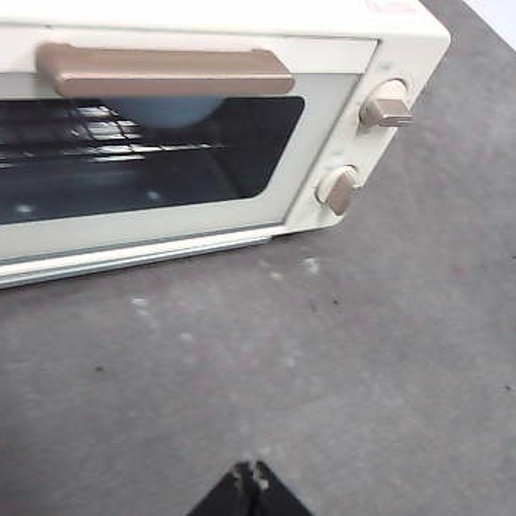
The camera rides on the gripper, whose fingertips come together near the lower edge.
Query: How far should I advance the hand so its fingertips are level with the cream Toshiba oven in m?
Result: About 0.320 m.
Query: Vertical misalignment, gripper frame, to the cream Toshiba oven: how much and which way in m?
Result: Up: 0.034 m.
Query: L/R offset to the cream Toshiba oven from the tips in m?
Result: Left: 0.067 m.
